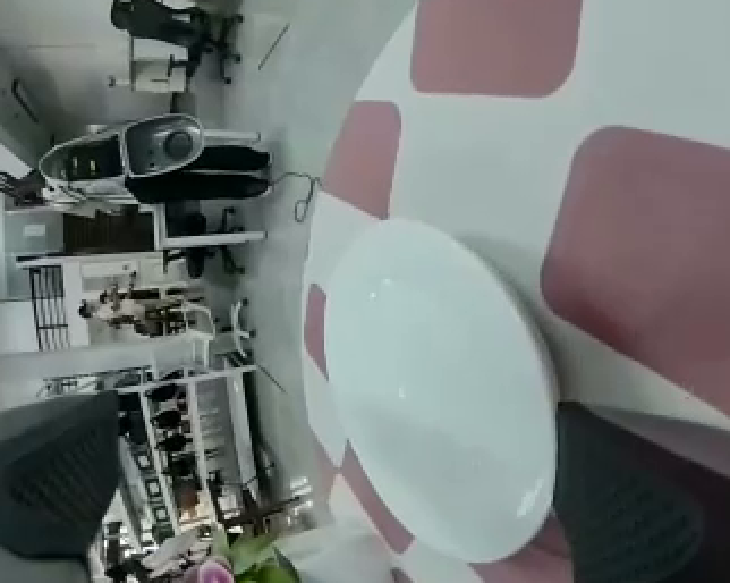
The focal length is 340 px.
What is the distance between the camera and the point at (x=130, y=452)? Round it. Spell it out.
two hundred sixty-two centimetres
What is the distance between the camera and the plate located at (x=436, y=393)? Round it. Spell it out.
fifteen centimetres
What is the distance between the camera and the point at (x=366, y=316)? Round it. Spell it out.
eighteen centimetres
What is the distance between the camera and the point at (x=155, y=207)? Round it. Spell it out.
two hundred two centimetres
What is the distance between the camera and the point at (x=171, y=26)? Round it. Spell it out.
two hundred centimetres
What is the distance between the camera and the point at (x=173, y=355)? Round it. Spell it out.
two hundred sixty-nine centimetres
